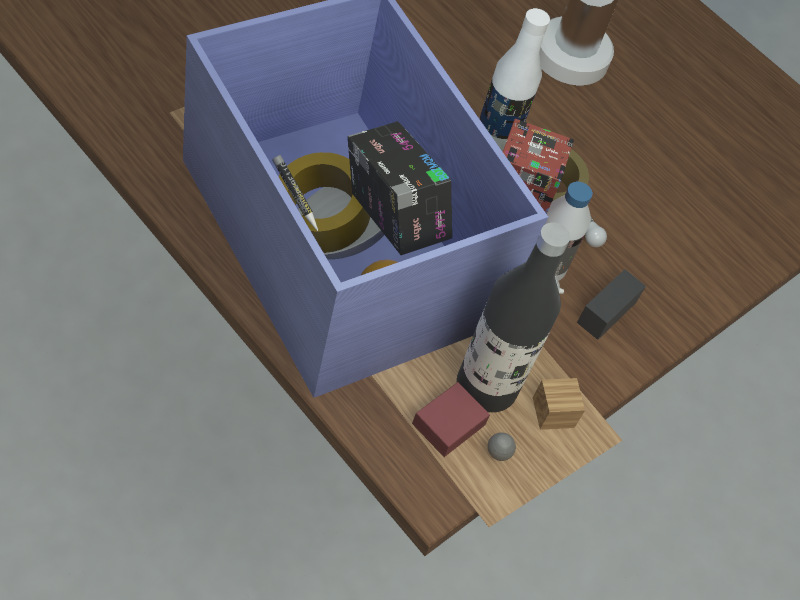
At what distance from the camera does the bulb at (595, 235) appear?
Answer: 5.2 feet.
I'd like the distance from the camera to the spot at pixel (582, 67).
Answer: 5.7 feet.
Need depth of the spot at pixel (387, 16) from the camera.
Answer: 4.9 feet.
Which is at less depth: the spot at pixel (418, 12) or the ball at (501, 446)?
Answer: The ball at (501, 446).
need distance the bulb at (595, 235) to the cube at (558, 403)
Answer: 0.9 feet.
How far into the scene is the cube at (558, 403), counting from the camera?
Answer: 4.6 feet.
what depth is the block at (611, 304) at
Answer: 5.0 feet.
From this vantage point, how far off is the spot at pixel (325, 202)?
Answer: 5.0 feet.
